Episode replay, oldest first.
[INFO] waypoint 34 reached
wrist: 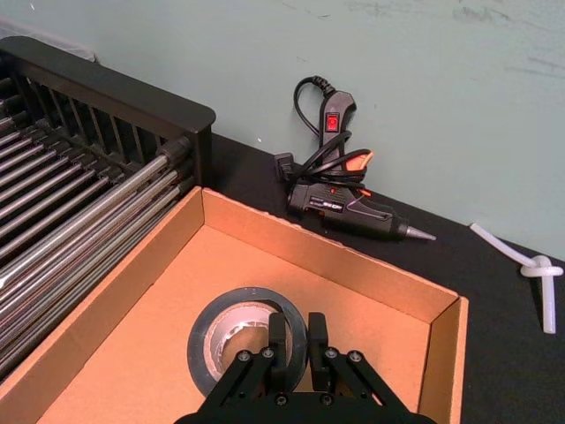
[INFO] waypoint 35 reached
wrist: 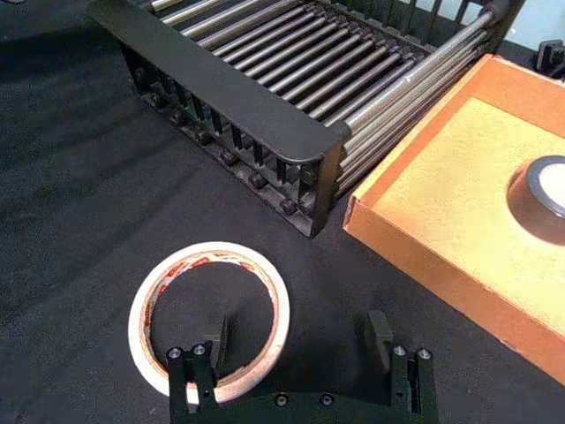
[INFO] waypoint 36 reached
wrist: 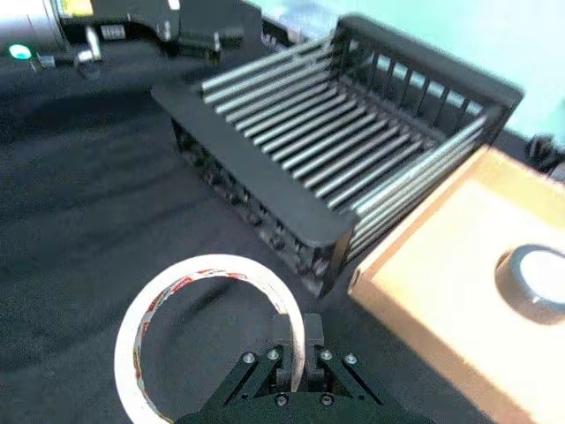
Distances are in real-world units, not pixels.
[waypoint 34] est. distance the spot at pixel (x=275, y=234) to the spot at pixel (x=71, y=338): 0.14 metres.
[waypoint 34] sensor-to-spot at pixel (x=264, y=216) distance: 0.25 metres.
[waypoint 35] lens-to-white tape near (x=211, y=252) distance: 0.22 metres.
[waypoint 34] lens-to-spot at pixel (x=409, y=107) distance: 0.27 metres.
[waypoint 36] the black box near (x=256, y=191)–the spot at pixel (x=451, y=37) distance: 0.35 metres.
